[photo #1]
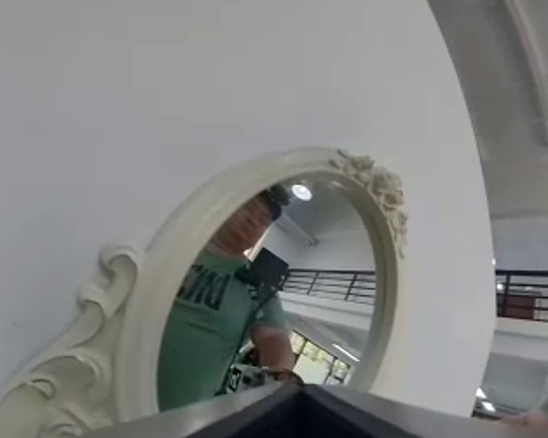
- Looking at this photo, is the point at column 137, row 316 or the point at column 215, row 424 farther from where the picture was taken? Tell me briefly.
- Probably the point at column 137, row 316.
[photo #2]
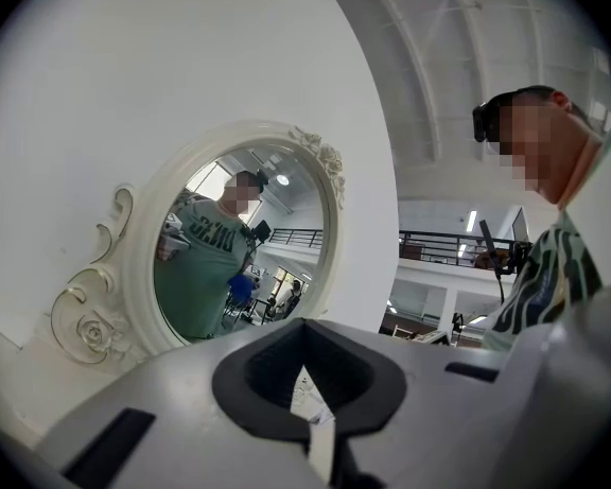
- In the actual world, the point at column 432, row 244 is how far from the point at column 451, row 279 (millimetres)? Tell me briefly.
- Approximately 1088 mm.
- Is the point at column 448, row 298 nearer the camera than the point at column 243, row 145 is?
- Nope.
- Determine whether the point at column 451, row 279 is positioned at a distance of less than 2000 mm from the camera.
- Nope.
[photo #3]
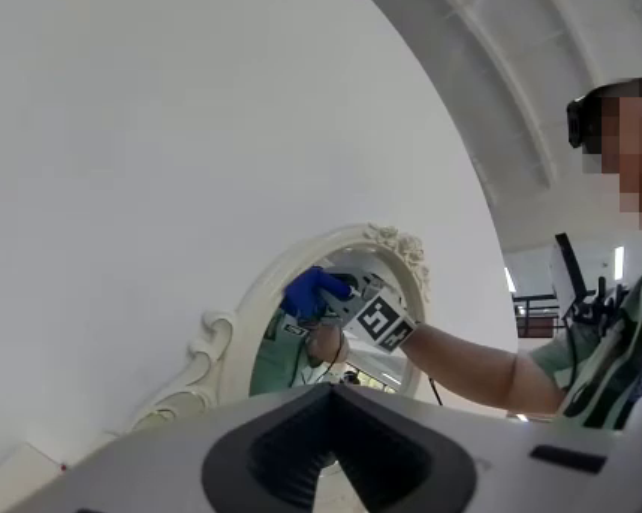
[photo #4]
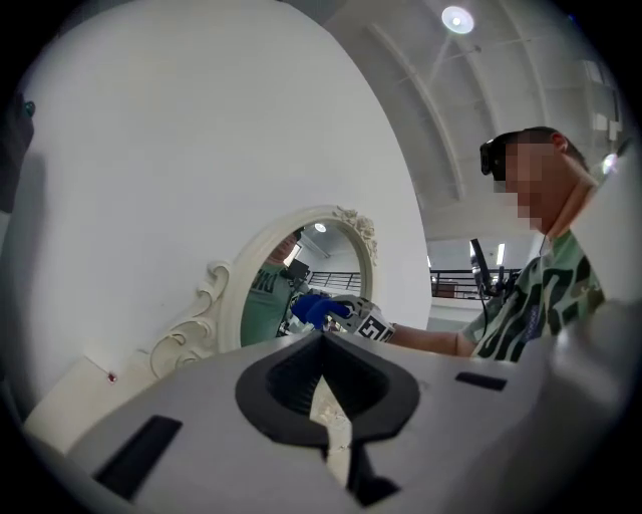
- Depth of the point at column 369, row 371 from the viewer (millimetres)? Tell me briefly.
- Approximately 63 mm.
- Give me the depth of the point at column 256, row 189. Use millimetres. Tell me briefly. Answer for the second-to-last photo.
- 437 mm or so.
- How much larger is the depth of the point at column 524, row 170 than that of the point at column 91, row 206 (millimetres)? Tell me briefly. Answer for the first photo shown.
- Roughly 3410 mm.
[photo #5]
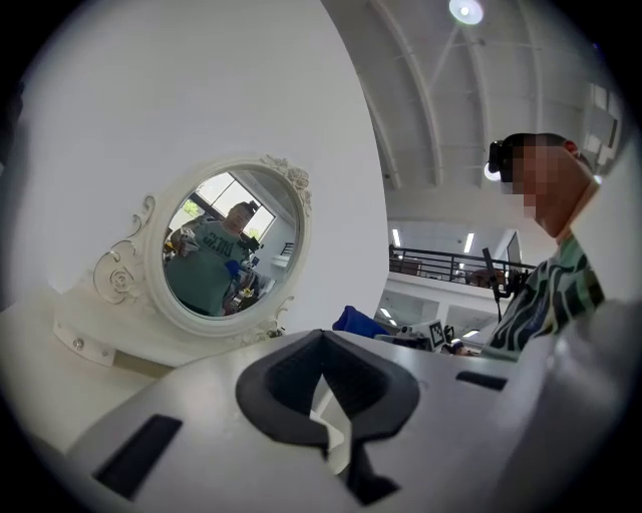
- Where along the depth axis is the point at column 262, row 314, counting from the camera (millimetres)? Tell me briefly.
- Roughly 539 mm.
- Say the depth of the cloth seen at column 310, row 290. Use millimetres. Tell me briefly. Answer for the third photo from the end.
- Depth: 407 mm.
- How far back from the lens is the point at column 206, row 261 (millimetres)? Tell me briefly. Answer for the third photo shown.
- Roughly 366 mm.
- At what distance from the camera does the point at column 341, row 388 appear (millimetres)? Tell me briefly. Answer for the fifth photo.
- That's 82 mm.
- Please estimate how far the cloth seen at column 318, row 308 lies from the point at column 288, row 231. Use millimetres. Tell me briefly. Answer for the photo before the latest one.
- That's roughly 227 mm.
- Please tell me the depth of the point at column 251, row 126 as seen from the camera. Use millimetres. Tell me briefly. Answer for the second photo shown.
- Somewhere near 275 mm.
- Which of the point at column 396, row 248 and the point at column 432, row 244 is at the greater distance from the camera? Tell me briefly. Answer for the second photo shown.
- Farther: the point at column 432, row 244
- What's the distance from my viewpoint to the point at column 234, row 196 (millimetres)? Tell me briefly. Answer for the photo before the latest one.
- Its depth is about 322 mm.
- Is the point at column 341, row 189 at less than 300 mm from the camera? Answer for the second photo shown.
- Nope.
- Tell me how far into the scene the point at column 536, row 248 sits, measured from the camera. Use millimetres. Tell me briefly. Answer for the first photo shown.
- Maybe 3951 mm.
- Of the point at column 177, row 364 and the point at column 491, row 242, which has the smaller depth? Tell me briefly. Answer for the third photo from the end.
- The point at column 177, row 364 is nearer the lens.
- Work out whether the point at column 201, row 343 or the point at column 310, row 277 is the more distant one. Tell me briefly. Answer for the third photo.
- It's the point at column 310, row 277.
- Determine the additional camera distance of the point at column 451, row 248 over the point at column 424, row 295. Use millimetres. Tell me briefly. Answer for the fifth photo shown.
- My estimate is 1577 mm.
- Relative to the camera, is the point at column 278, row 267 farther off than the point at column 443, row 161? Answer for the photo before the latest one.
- Nope.
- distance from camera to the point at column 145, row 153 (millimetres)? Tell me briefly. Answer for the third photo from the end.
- Looks like 336 mm.
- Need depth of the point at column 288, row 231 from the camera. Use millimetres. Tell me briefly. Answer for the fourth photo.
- Roughly 378 mm from the viewpoint.
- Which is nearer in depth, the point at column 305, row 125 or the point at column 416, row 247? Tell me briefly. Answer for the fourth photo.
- The point at column 305, row 125, I think.
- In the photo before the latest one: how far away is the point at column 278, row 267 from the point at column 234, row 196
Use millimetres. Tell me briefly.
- About 216 mm.
